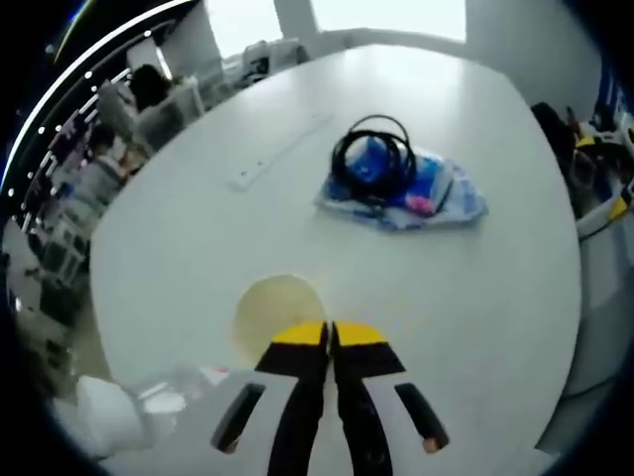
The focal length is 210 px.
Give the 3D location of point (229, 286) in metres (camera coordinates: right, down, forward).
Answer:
(-0.114, 0.062, 0.226)

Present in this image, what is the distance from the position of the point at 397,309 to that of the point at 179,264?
0.972 feet

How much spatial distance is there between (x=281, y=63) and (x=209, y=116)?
153.6cm

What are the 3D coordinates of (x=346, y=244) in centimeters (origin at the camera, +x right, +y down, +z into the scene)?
(2.3, 1.2, 23.3)

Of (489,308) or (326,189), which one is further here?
(326,189)

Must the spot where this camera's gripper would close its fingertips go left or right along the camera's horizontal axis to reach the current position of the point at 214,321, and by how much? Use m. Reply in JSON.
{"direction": "left", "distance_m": 0.125}

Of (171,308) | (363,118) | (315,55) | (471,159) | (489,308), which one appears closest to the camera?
(489,308)

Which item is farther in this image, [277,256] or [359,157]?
[359,157]

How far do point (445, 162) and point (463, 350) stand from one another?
0.752 ft

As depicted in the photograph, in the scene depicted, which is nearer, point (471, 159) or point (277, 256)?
point (277, 256)

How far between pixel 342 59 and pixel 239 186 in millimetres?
1069

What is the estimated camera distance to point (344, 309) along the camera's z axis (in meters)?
0.193

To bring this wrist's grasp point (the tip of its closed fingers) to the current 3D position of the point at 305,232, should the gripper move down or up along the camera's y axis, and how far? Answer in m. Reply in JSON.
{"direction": "up", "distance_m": 0.052}

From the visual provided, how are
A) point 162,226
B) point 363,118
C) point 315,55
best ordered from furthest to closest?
point 315,55, point 363,118, point 162,226

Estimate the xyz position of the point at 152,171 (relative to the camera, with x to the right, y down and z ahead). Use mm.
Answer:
(-558, -200, 481)

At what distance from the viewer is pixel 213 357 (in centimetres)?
17.8

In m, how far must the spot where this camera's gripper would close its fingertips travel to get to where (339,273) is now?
0.093

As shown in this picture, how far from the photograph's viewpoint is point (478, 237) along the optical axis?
0.207 metres

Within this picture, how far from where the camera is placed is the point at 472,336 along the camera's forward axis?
0.151 meters

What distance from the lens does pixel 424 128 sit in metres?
0.345

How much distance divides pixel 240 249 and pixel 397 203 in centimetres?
20.2

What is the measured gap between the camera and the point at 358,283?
206 mm

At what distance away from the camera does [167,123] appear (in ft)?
2.763

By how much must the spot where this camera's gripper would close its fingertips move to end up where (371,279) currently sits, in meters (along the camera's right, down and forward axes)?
(0.049, -0.004, 0.082)

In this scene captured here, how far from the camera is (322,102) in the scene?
18.64 inches

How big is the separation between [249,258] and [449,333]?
0.236 metres

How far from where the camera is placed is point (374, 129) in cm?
35.9
